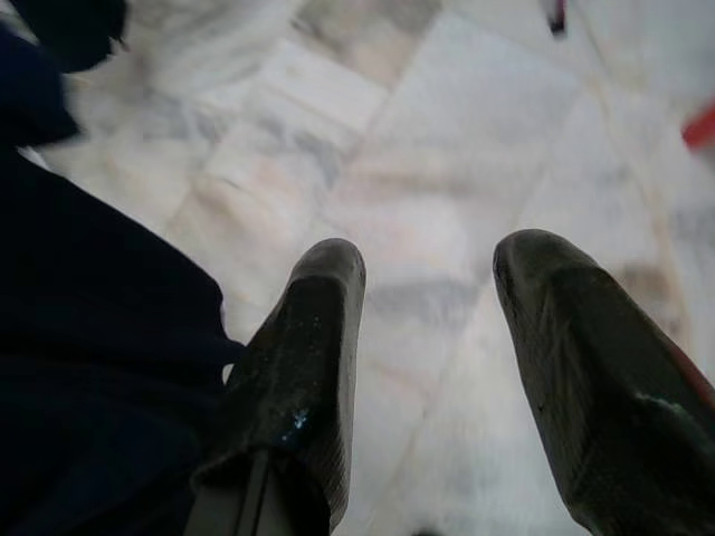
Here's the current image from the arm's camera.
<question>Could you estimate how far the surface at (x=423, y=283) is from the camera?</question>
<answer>73.8 cm</answer>
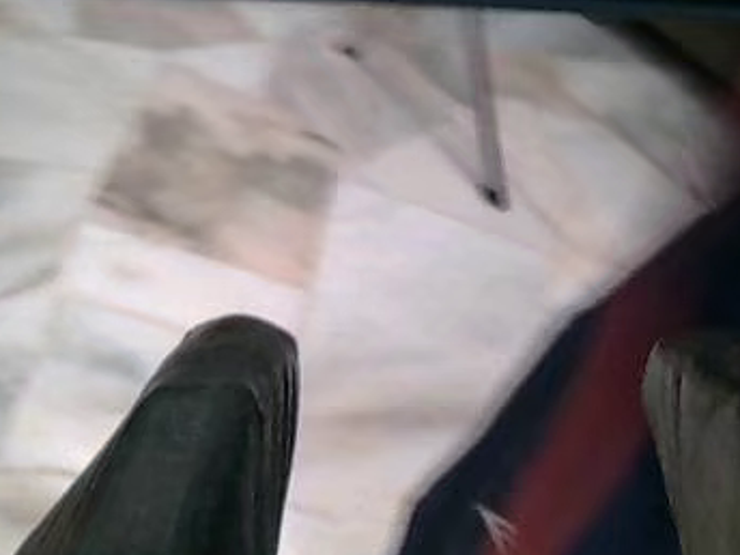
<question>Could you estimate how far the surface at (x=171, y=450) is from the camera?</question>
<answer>6.6 cm</answer>
